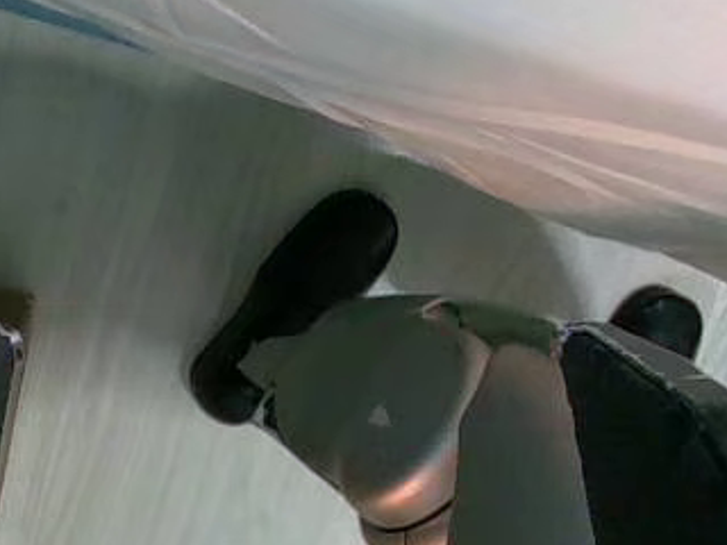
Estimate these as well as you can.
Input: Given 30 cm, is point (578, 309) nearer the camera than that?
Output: No.
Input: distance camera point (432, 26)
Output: 20.0 cm.
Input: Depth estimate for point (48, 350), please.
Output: 64.3 cm.
